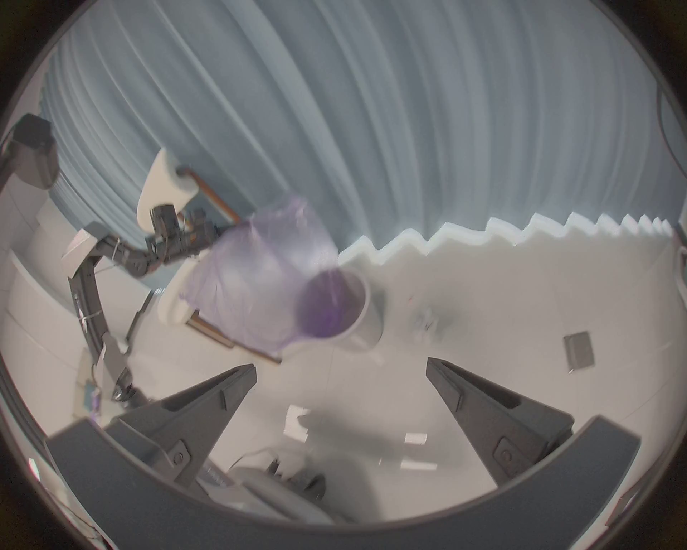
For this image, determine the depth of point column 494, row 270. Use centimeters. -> 54.4
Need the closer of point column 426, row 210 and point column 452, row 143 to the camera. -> point column 452, row 143
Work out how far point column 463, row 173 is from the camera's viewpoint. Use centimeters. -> 46.3
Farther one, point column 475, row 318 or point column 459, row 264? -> point column 459, row 264
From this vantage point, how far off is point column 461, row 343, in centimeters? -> 46.3
